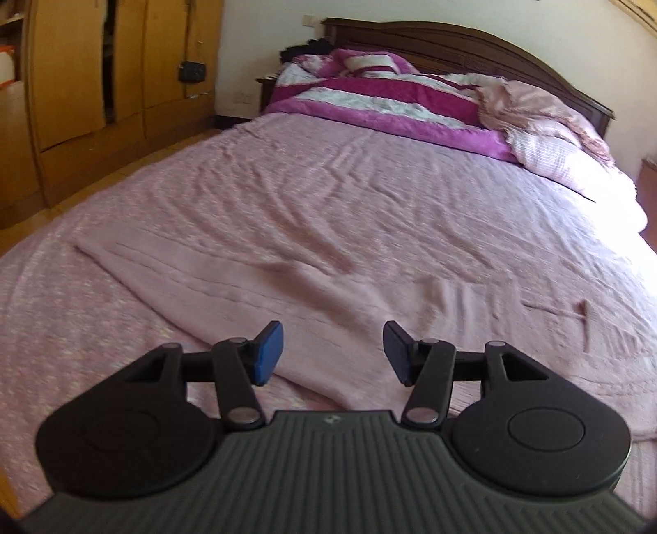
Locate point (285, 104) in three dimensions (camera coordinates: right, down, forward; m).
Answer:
(-0.206, -0.638, 1.210)

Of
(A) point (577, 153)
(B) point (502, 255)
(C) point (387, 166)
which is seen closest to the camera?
(B) point (502, 255)

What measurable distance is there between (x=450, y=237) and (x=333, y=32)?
1966mm

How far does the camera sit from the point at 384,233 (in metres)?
0.461

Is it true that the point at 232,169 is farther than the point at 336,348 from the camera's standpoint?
Yes

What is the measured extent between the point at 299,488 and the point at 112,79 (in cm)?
205.7

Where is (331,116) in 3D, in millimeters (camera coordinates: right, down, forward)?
(-6, -551, 1160)

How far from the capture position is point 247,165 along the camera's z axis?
0.631 metres

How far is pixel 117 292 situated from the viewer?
0.905 ft

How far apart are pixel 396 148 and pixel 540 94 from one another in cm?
102.2

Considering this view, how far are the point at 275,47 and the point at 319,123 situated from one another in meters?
1.455

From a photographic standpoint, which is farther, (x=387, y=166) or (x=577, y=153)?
(x=577, y=153)

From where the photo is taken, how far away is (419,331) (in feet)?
0.956

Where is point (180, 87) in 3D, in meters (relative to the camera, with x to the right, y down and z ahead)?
(-1.151, -1.240, 1.864)

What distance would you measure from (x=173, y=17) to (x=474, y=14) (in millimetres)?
2056

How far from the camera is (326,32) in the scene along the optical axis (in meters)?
1.751

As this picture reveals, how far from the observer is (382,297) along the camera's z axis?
1.071ft

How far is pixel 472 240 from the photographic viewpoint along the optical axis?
0.471 meters

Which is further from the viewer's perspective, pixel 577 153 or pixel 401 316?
pixel 577 153

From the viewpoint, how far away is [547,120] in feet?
3.252

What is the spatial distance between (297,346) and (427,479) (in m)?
0.235

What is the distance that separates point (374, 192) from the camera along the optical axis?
593 millimetres

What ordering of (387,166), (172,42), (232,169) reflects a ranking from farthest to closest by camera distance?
(172,42), (387,166), (232,169)
